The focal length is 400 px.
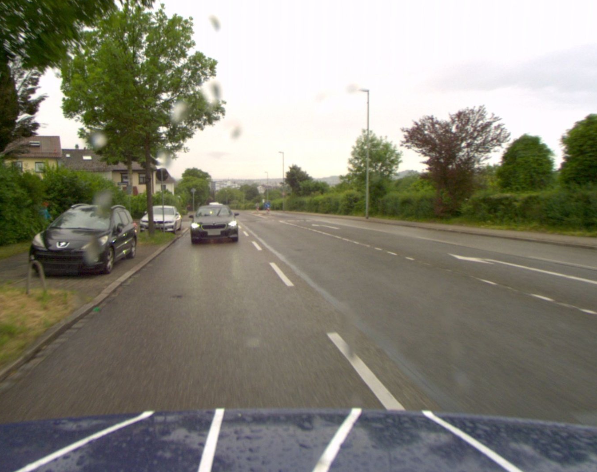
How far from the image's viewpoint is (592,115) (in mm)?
17613

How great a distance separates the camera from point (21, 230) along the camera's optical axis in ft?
40.6

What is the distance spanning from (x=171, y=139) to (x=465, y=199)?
1977 cm

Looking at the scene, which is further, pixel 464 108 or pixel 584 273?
pixel 464 108

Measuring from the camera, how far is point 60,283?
774cm

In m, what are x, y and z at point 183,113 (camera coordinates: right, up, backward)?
(-4.95, 5.17, -16.24)

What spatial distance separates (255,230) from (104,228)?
41.6ft

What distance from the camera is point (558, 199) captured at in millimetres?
18571

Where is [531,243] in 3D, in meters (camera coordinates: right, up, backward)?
(8.00, -0.18, -16.37)

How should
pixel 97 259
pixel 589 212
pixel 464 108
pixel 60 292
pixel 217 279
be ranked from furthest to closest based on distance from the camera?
1. pixel 464 108
2. pixel 589 212
3. pixel 217 279
4. pixel 97 259
5. pixel 60 292

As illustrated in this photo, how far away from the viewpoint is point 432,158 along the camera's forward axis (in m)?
28.2

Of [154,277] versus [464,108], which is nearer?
[154,277]

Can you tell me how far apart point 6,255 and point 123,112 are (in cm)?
729

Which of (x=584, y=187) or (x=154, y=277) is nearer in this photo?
(x=154, y=277)

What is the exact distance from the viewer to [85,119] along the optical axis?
14079 mm

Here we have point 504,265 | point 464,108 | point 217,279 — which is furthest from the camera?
point 464,108

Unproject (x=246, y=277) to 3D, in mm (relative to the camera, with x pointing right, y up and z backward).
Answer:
(-1225, -902, -8876)

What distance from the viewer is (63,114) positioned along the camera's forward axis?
15.0 m

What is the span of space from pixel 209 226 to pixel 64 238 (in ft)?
24.5

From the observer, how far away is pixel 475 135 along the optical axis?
24248 mm

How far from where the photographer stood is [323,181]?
65121mm

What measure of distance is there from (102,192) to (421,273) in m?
17.8

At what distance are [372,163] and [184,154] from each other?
21.3 m
